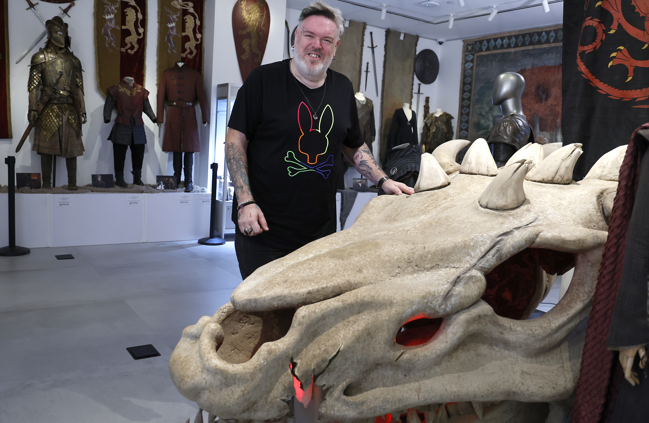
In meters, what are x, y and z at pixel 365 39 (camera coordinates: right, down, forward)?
(0.77, -3.19, 9.39)

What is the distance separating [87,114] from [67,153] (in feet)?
3.04

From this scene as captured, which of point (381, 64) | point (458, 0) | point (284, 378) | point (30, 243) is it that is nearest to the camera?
point (284, 378)

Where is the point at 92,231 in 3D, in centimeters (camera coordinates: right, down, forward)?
(-291, 25, 637)

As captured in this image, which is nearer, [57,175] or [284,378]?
[284,378]

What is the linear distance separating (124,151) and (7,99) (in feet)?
4.86

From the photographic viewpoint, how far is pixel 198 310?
4.17 m

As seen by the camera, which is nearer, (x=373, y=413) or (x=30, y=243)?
(x=373, y=413)

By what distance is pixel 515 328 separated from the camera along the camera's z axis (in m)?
1.21

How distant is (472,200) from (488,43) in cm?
919

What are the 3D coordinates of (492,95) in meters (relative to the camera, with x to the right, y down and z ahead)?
(2.05, -1.41, 6.18)

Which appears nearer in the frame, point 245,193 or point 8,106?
point 245,193

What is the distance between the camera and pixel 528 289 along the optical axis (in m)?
1.62

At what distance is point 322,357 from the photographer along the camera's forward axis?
1.03m

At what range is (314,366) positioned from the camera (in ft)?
3.37

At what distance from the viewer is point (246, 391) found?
3.26ft

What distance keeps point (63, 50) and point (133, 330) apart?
13.8 feet

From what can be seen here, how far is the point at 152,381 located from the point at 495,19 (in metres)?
8.12

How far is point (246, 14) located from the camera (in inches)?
283

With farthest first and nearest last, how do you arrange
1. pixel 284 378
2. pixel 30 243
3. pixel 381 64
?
pixel 381 64
pixel 30 243
pixel 284 378

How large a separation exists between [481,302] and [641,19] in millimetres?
1897

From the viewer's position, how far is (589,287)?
1280 mm

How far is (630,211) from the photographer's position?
1.20m
